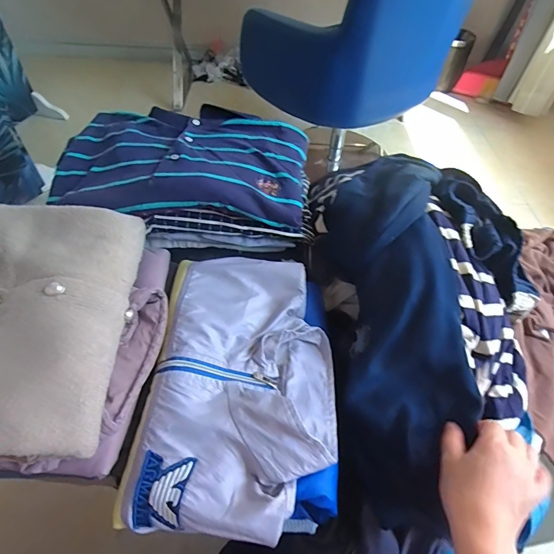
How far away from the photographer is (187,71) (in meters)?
2.081

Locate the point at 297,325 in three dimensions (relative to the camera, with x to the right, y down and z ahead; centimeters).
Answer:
(2.6, 6.1, 46.6)

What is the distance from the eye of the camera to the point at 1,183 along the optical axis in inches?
48.76

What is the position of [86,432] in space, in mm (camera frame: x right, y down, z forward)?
(-160, 131, 311)

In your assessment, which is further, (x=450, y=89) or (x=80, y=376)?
(x=450, y=89)

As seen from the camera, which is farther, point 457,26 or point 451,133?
point 451,133

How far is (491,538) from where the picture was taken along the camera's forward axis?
11.18 inches

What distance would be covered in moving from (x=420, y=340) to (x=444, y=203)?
0.738 feet

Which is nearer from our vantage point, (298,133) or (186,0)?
(298,133)

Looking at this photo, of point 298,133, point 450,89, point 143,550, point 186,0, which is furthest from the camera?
point 450,89

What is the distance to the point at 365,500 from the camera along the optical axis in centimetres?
40.2

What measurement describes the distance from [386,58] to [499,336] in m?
0.922

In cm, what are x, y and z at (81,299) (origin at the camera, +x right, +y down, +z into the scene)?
(-18.8, 2.1, 35.6)

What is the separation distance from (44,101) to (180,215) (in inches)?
66.80

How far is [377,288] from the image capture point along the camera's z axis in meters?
0.457

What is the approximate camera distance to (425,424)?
15.82 inches

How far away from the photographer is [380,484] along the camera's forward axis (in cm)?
39.8

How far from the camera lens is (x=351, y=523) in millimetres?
401

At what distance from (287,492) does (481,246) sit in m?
0.374

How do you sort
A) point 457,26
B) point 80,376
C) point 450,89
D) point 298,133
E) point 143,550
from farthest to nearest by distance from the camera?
point 450,89 > point 457,26 > point 143,550 > point 298,133 > point 80,376

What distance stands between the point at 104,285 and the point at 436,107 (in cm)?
212.1

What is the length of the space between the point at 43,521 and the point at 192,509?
67.3 centimetres

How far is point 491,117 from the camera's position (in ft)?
6.332
